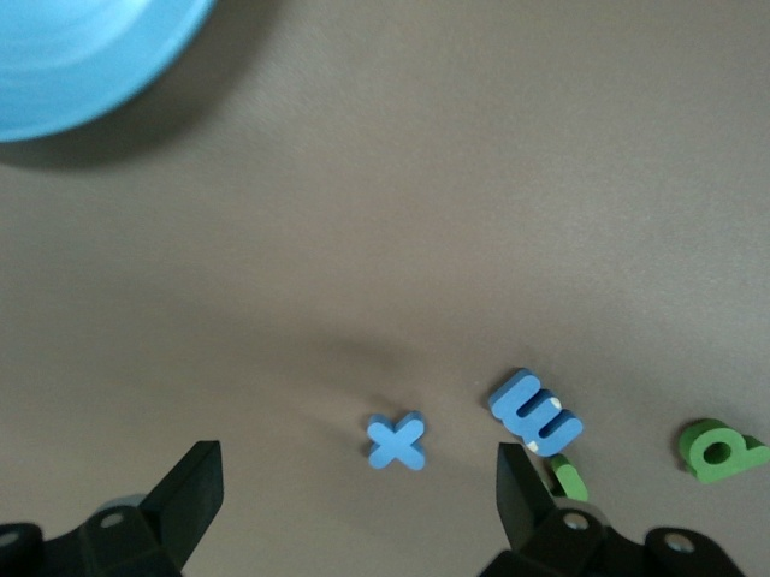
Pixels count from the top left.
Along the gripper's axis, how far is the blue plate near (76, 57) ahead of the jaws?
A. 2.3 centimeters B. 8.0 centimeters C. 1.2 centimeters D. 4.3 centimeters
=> C
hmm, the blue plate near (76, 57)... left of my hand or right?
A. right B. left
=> B
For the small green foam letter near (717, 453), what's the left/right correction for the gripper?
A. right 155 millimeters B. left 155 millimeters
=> A
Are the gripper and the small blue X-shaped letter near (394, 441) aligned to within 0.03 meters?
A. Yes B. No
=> A
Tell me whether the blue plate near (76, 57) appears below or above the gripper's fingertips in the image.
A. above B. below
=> A
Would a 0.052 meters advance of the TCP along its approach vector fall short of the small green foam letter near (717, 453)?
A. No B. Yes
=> A
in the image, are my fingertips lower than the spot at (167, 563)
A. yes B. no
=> B
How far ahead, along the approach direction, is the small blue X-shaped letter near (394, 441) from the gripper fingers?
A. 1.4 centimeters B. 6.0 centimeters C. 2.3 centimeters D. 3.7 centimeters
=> D
